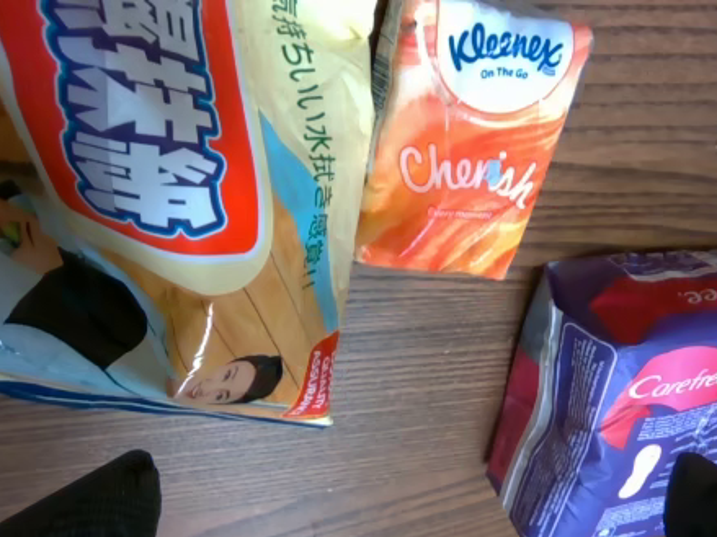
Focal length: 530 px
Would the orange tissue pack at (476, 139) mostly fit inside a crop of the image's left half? No.
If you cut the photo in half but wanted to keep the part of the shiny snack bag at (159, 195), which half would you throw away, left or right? Right.
